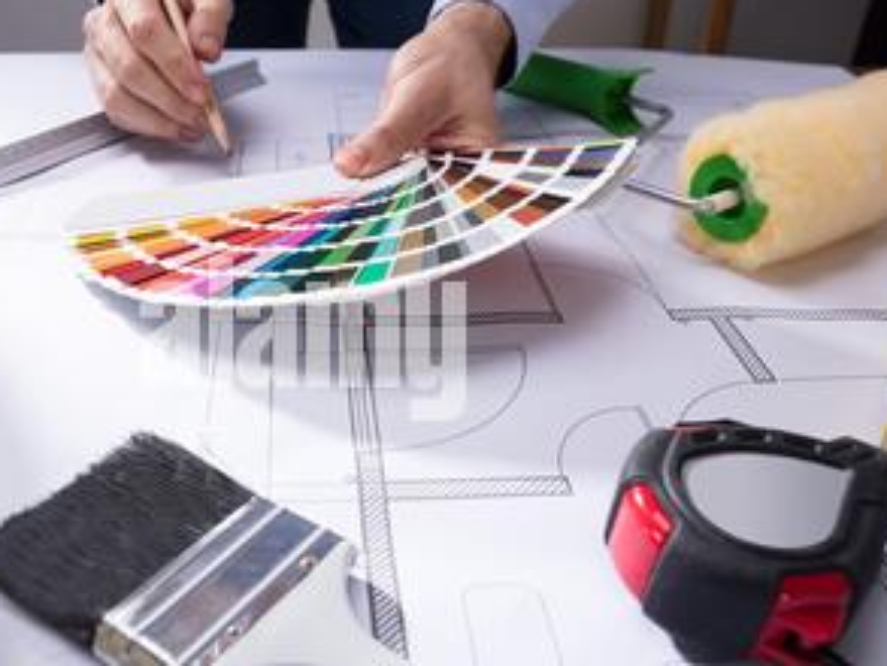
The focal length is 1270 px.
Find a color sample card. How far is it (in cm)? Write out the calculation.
Position in the image: (346, 225)
Edges: (86, 273), (625, 164)
Span in pixels = √((625 − 86)² + (273 − 164)²) = 550 px
Real span ≈ 22.2 cm
Distance from the camera = focal length × real span ÷ span in pixels = 1270 × 22.2 ÷ 550 = 51.3 cm
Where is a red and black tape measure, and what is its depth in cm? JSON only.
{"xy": [755, 537], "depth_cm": 34.8}
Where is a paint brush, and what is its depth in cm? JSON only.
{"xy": [249, 616], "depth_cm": 35.1}
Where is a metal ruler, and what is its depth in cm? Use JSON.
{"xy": [22, 158], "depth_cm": 65.0}
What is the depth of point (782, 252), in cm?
52.3
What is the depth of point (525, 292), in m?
0.527
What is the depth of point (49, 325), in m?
0.509
